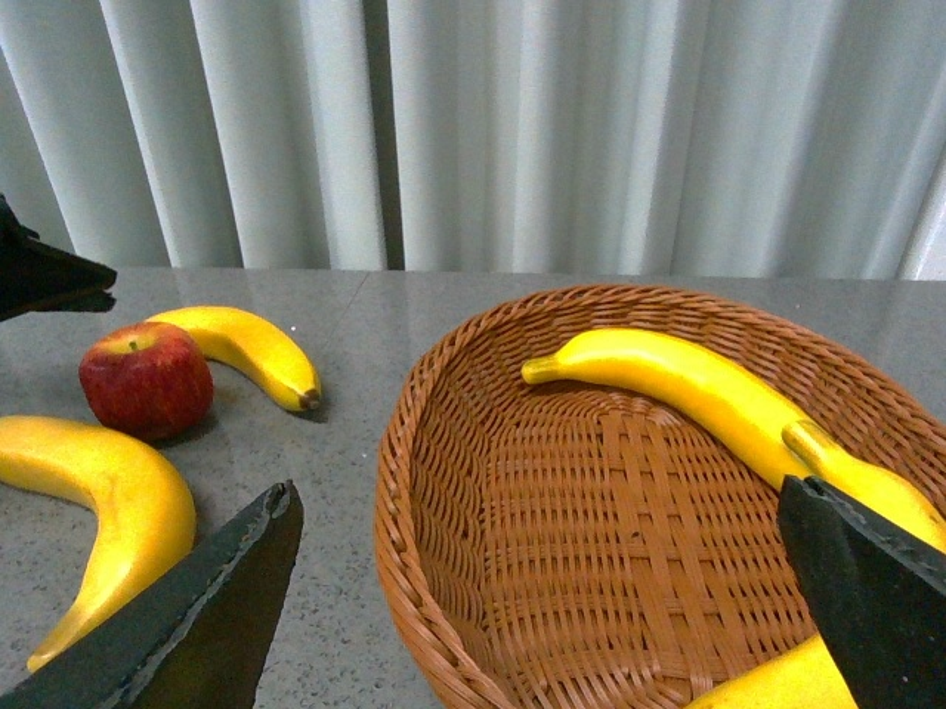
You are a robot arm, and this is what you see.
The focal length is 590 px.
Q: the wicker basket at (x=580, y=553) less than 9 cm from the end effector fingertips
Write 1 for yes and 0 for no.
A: 0
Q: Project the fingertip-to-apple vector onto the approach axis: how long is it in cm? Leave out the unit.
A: 21.4
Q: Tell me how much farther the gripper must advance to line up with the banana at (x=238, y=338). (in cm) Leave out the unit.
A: 29.5
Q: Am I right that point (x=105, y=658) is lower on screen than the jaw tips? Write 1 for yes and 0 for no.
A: 1
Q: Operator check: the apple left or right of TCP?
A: left
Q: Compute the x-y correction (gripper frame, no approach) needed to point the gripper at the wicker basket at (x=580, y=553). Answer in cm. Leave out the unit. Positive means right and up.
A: 4.2, -14.8
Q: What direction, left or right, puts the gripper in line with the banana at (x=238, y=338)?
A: left
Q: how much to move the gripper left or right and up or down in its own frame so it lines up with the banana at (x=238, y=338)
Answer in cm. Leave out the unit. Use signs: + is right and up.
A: -17.7, -12.6
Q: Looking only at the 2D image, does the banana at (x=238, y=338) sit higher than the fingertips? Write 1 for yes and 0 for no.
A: 1
